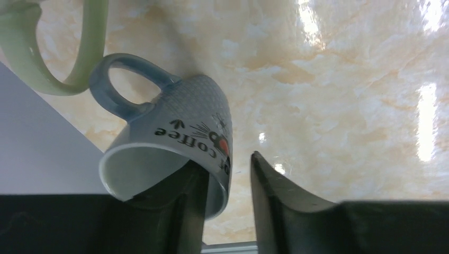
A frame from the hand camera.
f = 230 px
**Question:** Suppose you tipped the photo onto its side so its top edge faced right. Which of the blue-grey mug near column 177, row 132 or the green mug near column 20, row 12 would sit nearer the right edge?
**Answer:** the green mug

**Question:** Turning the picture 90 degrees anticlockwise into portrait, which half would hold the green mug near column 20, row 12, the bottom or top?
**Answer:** bottom

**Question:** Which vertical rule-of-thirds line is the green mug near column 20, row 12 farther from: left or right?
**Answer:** right

